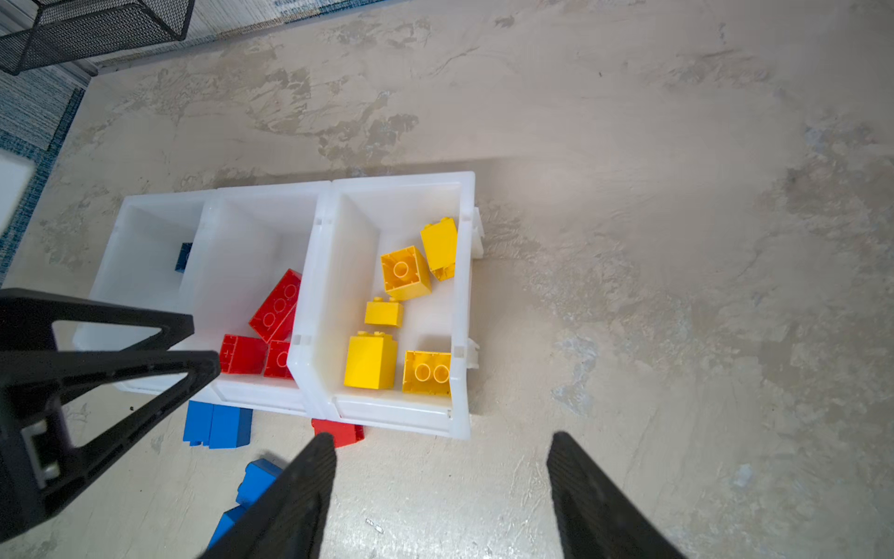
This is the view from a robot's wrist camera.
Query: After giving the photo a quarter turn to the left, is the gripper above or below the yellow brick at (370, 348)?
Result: Above.
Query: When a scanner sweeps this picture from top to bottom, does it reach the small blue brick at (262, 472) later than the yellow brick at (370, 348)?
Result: Yes.
